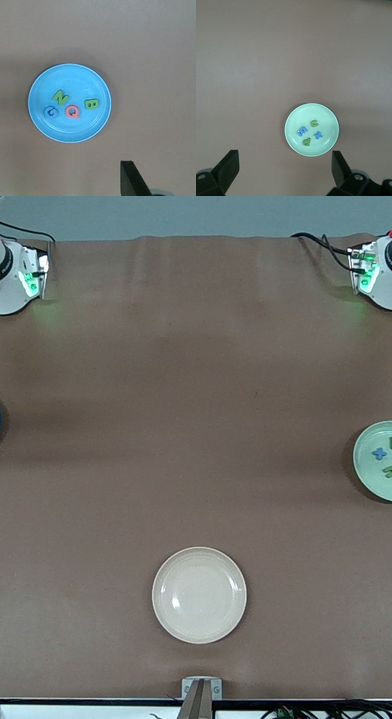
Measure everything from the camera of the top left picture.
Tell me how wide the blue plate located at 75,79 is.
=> approx. 0.198 m
